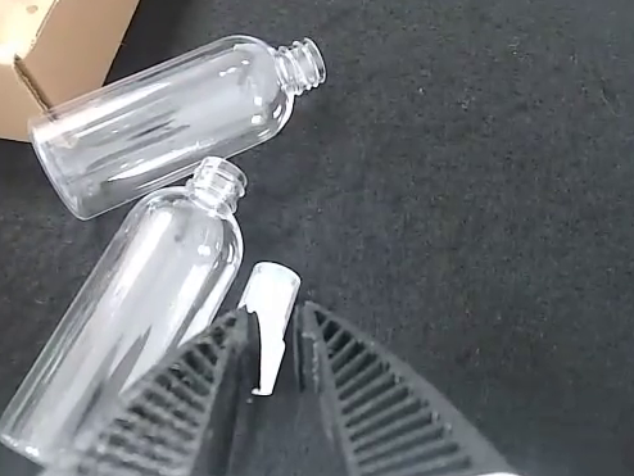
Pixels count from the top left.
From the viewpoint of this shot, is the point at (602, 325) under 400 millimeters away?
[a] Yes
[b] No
[a]

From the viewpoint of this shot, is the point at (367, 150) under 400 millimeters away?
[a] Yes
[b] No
[a]

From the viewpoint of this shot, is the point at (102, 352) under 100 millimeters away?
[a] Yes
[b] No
[b]

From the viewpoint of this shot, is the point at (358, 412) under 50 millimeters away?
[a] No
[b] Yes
[a]

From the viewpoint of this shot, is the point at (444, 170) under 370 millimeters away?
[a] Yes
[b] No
[a]

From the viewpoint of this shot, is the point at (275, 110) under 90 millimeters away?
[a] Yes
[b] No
[b]

